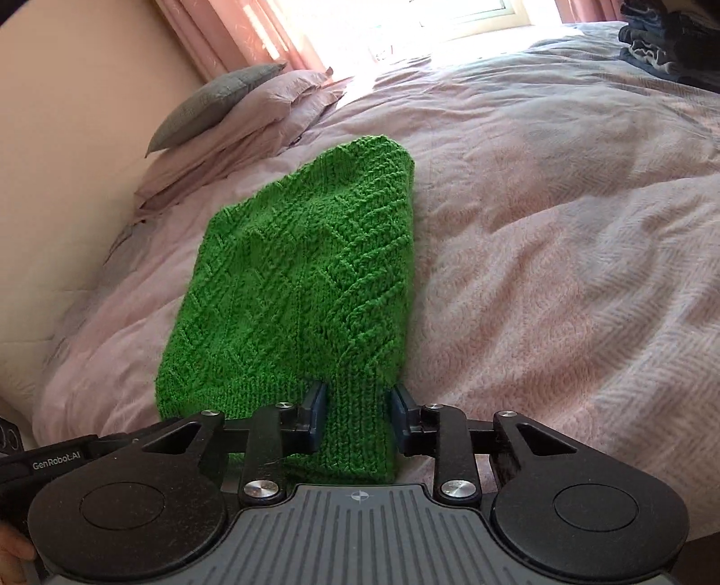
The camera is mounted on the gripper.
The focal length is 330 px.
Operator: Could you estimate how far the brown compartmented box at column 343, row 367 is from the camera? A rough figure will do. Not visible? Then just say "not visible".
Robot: not visible
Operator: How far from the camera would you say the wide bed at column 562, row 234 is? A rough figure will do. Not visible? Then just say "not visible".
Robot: 7 inches
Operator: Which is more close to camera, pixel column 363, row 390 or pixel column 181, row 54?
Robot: pixel column 363, row 390
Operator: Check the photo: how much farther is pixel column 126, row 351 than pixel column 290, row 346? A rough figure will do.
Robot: 6 inches
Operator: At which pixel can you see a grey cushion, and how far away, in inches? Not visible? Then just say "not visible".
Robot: column 211, row 101, 28 inches
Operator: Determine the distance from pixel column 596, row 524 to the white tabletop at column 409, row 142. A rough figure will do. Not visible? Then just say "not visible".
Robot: not visible
